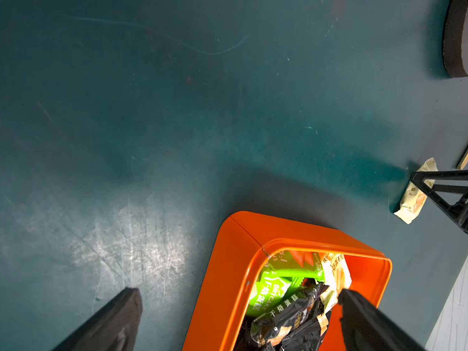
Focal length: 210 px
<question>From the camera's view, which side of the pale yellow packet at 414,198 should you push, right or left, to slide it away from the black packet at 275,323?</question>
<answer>Left.</answer>
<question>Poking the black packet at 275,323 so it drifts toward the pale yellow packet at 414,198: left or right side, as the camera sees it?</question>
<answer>Left.</answer>
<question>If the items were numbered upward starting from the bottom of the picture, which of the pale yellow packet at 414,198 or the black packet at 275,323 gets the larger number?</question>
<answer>The pale yellow packet.</answer>
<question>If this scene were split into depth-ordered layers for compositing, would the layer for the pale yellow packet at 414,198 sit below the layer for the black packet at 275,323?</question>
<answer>Yes.</answer>
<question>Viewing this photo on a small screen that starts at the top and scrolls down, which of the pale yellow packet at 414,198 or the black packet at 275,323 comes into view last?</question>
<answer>The black packet.</answer>
